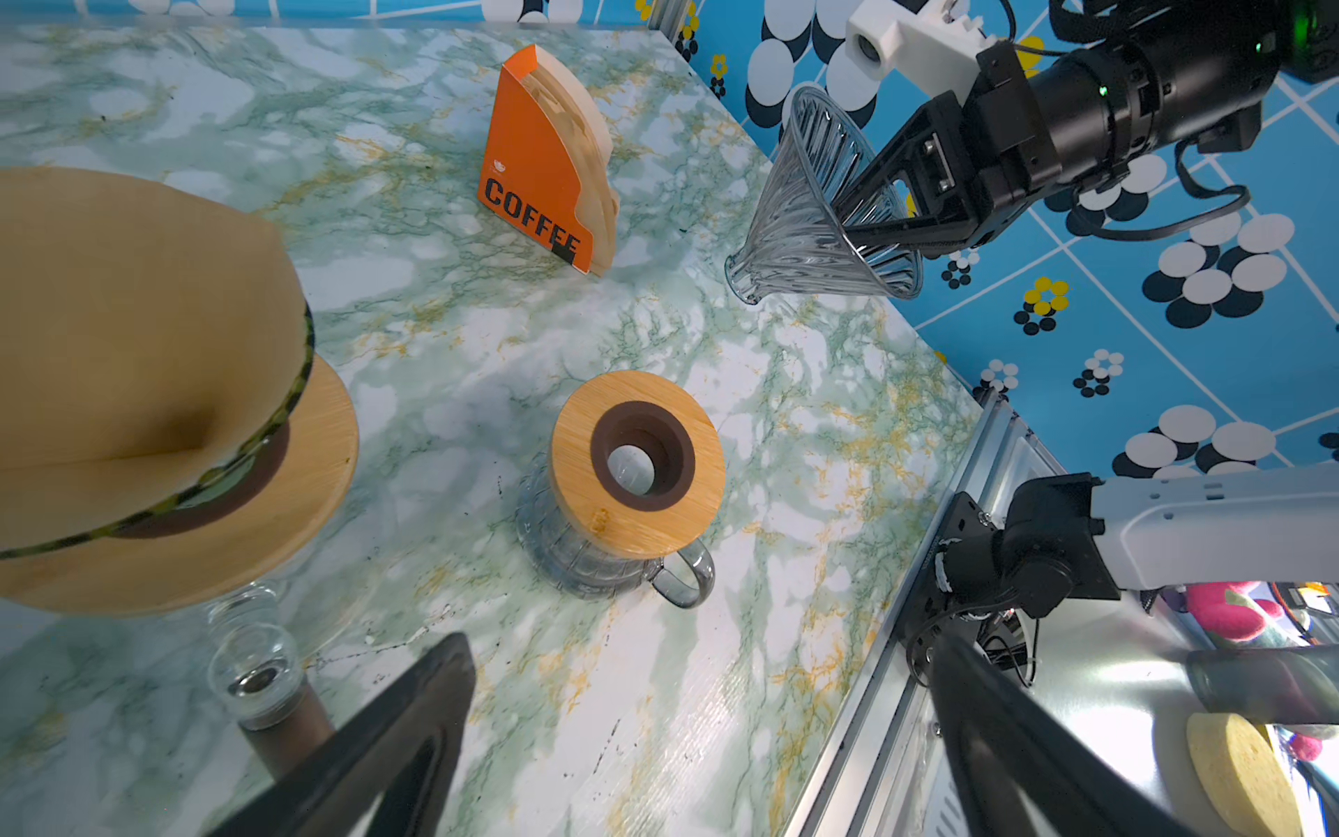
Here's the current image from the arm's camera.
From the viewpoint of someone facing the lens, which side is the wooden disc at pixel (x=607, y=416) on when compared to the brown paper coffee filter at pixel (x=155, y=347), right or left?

left

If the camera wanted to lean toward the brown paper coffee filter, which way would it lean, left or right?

left

